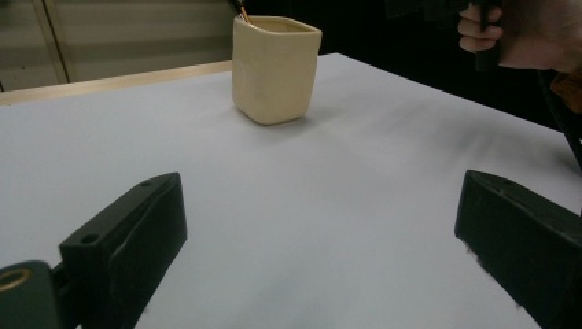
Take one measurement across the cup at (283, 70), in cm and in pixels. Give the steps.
True span ≈ 9.9 cm
Endpoints: (232, 68), (315, 72)
Apparent span = √((315 − 232)² + (72 − 68)²) = 83 px
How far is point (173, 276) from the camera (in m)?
0.19
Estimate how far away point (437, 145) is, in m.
0.39
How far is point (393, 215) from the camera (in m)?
0.27
